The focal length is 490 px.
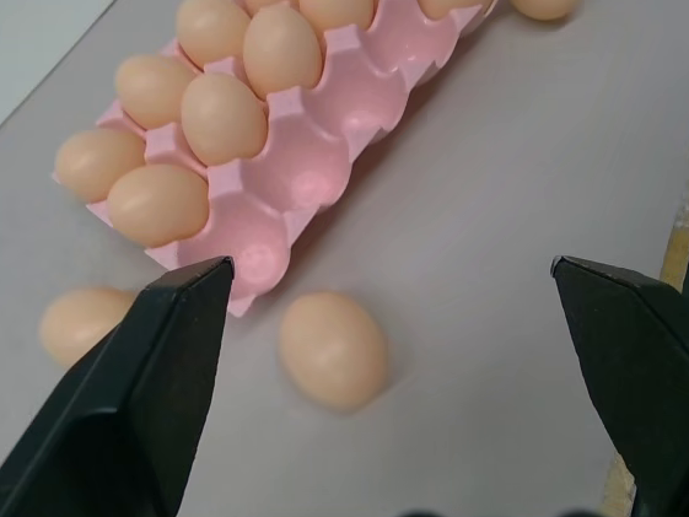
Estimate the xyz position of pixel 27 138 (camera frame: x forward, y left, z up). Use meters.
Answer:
(0.295, 0.195, 0.074)

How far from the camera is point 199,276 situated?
0.278ft

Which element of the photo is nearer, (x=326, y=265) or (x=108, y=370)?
(x=108, y=370)

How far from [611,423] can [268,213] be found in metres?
0.166

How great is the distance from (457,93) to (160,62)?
0.154 m

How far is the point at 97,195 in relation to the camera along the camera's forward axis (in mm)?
228

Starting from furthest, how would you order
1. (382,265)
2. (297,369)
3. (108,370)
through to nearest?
(382,265) > (297,369) > (108,370)

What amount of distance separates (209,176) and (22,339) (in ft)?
0.409

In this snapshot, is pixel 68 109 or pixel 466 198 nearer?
pixel 466 198

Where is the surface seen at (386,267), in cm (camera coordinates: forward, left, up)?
(22.2, -1.9, -0.4)

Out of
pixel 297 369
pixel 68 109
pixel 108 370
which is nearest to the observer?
pixel 108 370

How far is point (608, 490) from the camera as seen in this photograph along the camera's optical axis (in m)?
0.173

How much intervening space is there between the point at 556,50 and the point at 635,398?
0.235m

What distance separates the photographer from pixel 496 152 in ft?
0.774

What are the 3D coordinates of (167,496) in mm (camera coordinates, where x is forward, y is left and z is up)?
(68, 25, -34)

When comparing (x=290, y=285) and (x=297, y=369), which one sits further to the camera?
(x=290, y=285)

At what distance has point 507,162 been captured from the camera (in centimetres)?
23.2

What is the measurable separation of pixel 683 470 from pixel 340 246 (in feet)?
0.577

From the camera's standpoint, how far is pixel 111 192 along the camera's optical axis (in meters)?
0.210

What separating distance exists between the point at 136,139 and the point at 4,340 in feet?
0.389

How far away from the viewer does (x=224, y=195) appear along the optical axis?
21.3 centimetres

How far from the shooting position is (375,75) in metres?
0.237

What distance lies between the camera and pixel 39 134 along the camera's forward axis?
0.965 ft
